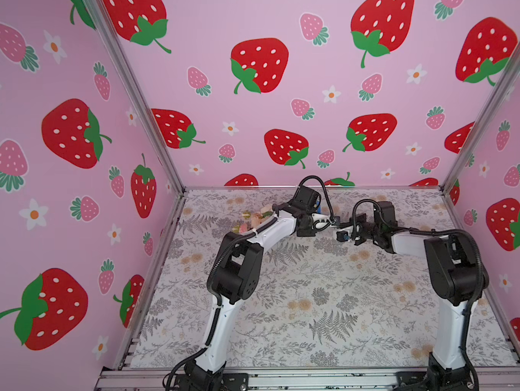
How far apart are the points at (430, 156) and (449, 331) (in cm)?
76.9
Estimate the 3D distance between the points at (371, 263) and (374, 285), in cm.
8.4
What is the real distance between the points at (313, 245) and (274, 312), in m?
0.285
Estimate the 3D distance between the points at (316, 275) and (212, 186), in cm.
64.2
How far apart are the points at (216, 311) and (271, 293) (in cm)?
33.5
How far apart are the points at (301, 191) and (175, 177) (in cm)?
64.6
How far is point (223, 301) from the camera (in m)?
0.606
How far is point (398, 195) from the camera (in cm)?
121.3
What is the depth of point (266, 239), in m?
0.639
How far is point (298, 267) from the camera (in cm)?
99.1
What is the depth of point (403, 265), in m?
0.992
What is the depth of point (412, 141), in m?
1.099
